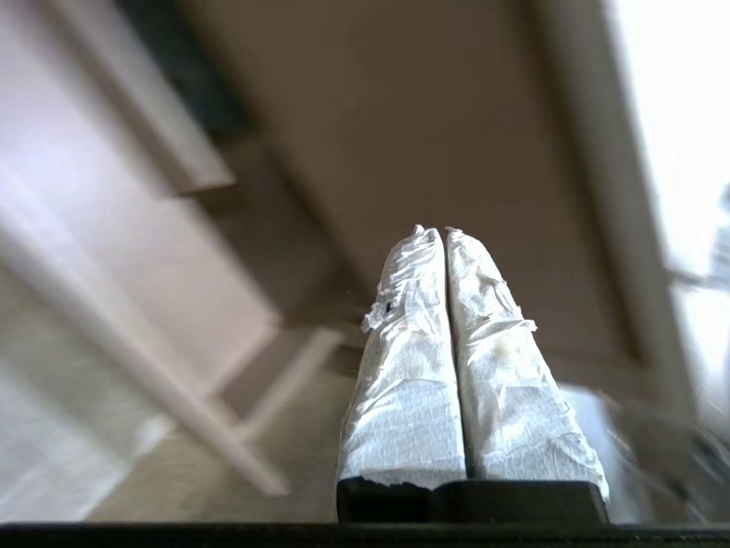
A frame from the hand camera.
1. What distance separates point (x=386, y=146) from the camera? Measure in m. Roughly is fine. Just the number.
0.45
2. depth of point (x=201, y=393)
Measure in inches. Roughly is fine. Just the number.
27
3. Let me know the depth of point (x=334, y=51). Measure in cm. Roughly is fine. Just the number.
41
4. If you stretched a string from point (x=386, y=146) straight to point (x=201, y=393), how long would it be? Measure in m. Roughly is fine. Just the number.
0.43
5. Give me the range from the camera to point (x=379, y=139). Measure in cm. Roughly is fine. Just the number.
45
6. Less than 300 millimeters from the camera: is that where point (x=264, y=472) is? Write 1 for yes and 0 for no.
0
